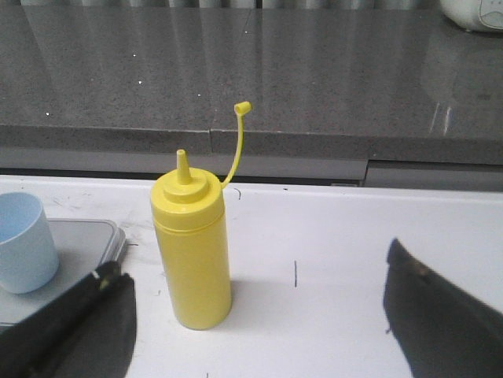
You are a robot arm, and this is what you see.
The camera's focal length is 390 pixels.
Question: Camera distance of the pale blue cup?
Answer: approx. 356 mm

Question: How far ahead of the fingertips, along the gripper's axis, is the yellow seasoning bottle?
Answer: approx. 183 mm

Question: By how much, and which way, is the yellow seasoning bottle off to the side of the gripper?
Answer: left 54 mm

